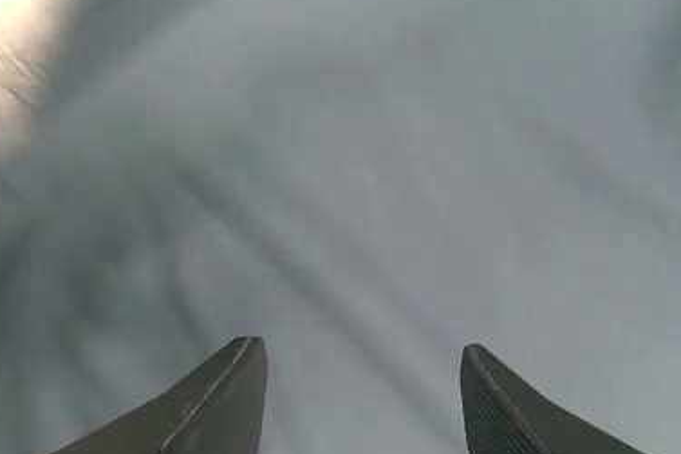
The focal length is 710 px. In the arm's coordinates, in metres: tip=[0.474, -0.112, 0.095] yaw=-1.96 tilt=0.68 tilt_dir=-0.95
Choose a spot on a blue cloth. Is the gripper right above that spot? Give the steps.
Blue cloth: pixel (584, 100)
Spot straight below the gripper: (261, 254)
Offset right in the image ≈ 0.114 m
Offset up in the image ≈ 0.044 m
Image right, in the arm's axes = (cos(yaw), sin(yaw)) = (cos(-1.96), sin(-1.96)) = (-0.379, -0.925)
Image up, in the arm's axes = (-sin(yaw), cos(yaw)) = (0.925, -0.379)
Move = offset right × image right + offset up × image up = 0.114 × (-0.379, -0.925) + 0.044 × (0.925, -0.379) = (-0.003, -0.122) m
Goal = tip + move = (0.474, -0.112) + (-0.003, -0.122) = (0.471, -0.234) m
Length of the move = √((-0.003)² + (-0.122)²) = 0.122 m
Lined up (within 0.02 m)? 0.122 ≥ 0.02, so no
